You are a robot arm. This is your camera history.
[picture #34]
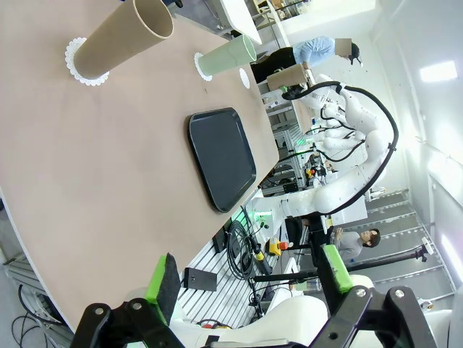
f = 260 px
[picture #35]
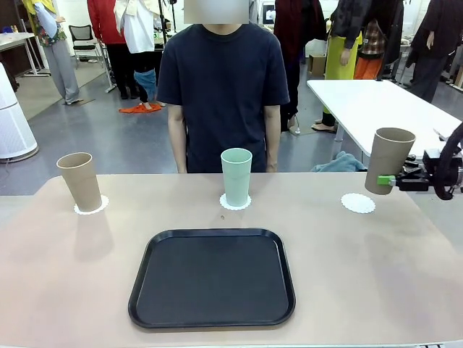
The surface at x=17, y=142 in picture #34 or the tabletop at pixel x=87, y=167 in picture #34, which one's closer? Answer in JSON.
{"estimate": "surface at x=17, y=142 in picture #34"}
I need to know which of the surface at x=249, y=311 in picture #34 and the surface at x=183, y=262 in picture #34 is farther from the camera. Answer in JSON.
{"estimate": "surface at x=249, y=311 in picture #34"}
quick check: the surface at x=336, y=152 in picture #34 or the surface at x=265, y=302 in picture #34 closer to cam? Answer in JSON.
{"estimate": "surface at x=265, y=302 in picture #34"}
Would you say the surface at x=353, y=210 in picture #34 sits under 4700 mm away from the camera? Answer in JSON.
{"estimate": true}
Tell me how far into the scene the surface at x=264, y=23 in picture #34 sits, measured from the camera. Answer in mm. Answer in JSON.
{"estimate_mm": 3548}
